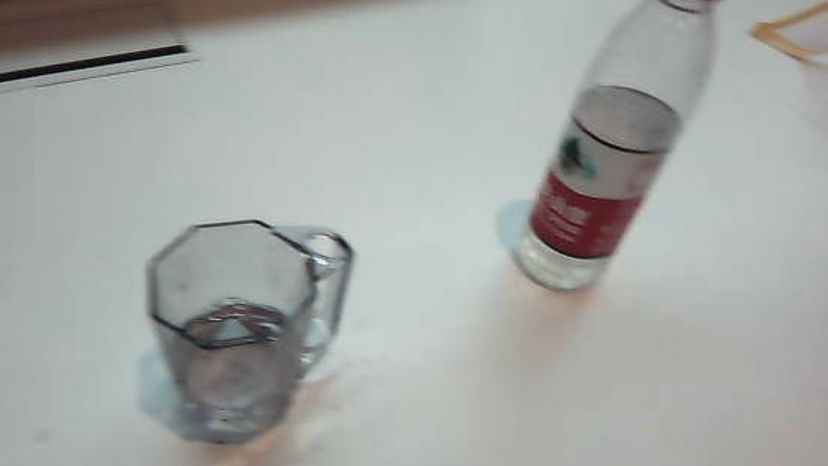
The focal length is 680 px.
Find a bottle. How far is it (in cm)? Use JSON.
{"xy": [645, 77], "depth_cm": 36.2}
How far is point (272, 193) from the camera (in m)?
0.515
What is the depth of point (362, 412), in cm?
39.7
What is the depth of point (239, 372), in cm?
31.7
